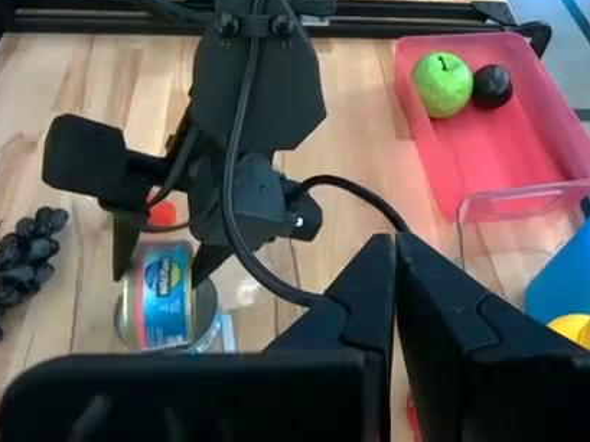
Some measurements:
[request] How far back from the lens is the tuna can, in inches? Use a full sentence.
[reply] The distance between the lens and the tuna can is 13.5 inches.
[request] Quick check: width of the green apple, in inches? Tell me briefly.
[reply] The green apple is roughly 2.9 inches across.
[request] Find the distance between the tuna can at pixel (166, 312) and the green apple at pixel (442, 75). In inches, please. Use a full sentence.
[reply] The distance from the tuna can at pixel (166, 312) to the green apple at pixel (442, 75) is 15.8 inches.
